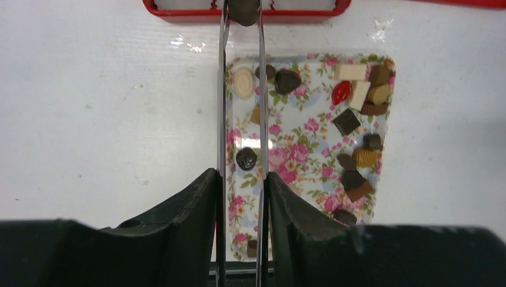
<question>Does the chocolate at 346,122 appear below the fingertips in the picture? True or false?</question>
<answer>false</answer>
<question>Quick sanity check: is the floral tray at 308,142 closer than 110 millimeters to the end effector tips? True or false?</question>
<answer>false</answer>
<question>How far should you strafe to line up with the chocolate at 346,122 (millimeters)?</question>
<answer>right 126 millimeters</answer>
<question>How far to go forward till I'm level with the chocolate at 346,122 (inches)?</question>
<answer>roughly 6.0 inches</answer>
